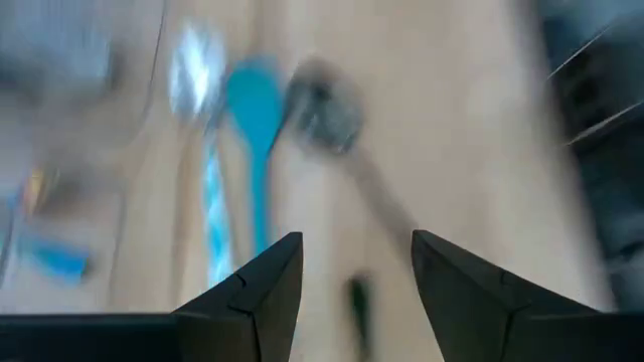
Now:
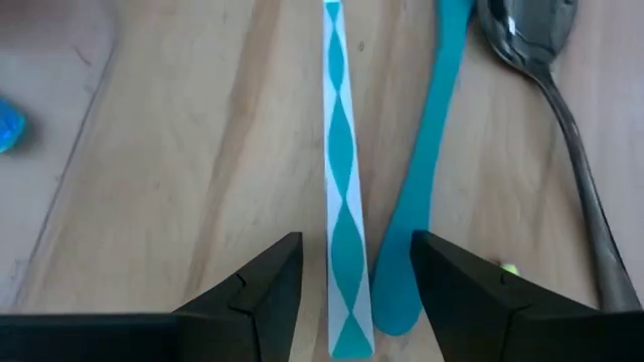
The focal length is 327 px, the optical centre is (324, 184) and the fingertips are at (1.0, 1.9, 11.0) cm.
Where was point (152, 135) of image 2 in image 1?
[145, 256]
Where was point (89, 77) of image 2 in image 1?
[113, 230]
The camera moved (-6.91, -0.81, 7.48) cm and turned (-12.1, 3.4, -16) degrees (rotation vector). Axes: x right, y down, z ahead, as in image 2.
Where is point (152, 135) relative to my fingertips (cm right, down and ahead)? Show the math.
Same point in image 1: (145, 256)
Lens distortion: too large to triangulate
Depth by eye: about 11.5 cm
Right of the camera = (x - centre x) * depth / focal length = (152 - 324) * 11.5 / 327 = -6.0 cm
Down from the camera = (y - centre y) * depth / focal length = (135 - 184) * 11.5 / 327 = -1.7 cm
From the fingertips = (right, down, depth) - fingertips = (-6.0, -1.7, 11.5) - (1.0, 1.9, 11.0) = (-7.0, -3.6, 0.5) cm
Would the fingertips close on that exact spot? no
